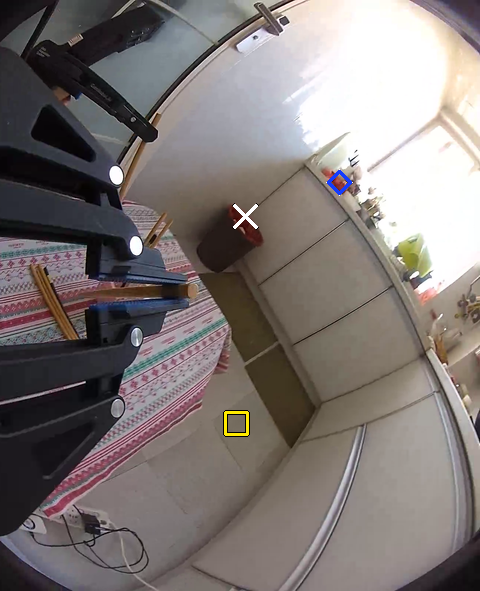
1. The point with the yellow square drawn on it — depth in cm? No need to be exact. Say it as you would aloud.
seventy-nine centimetres
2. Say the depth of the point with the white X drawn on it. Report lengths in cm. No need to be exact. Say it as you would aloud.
one hundred twenty-two centimetres
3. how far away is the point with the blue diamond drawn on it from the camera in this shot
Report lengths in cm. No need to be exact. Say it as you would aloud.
one hundred twelve centimetres
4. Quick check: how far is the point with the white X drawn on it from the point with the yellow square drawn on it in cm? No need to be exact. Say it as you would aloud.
one hundred three centimetres
